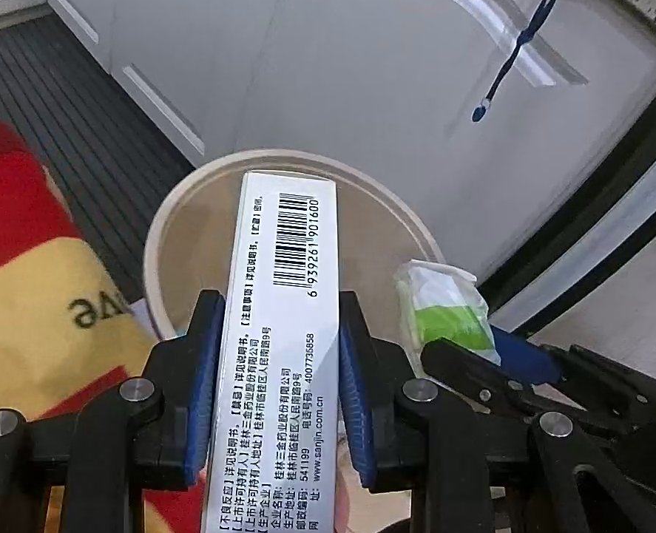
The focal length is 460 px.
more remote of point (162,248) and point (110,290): point (162,248)
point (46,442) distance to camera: 6.7 cm
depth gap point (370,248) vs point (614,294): 9.7 cm
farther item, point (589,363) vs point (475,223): point (475,223)
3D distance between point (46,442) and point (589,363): 23.9 cm
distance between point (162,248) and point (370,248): 22.5 cm
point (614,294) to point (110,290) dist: 42.9 cm
